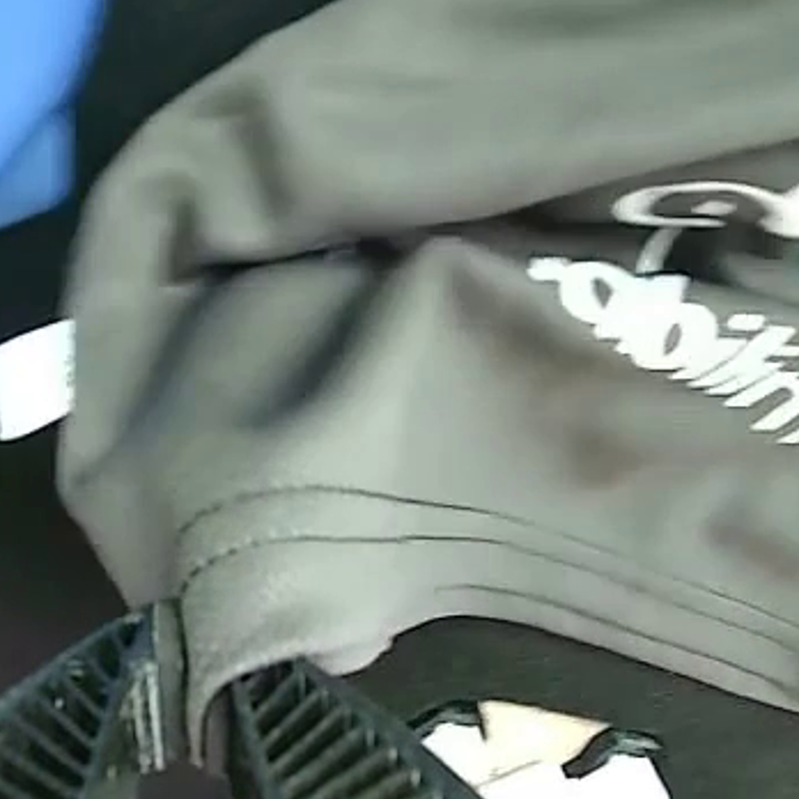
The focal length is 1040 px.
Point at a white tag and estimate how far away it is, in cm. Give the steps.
Location: (26, 375)
Endpoints: (20, 336), (49, 423)
Apparent span = √((49 − 20)² + (423 − 336)²) = 92 px
Physical span ≈ 1.8 cm
Depth = focal length × physical span / apparent span = 1040 × 1.8 / 92 = 20.3 cm
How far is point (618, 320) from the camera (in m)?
0.170
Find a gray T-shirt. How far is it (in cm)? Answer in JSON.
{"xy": [584, 299], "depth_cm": 16.7}
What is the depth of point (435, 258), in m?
0.158
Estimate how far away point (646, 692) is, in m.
0.289
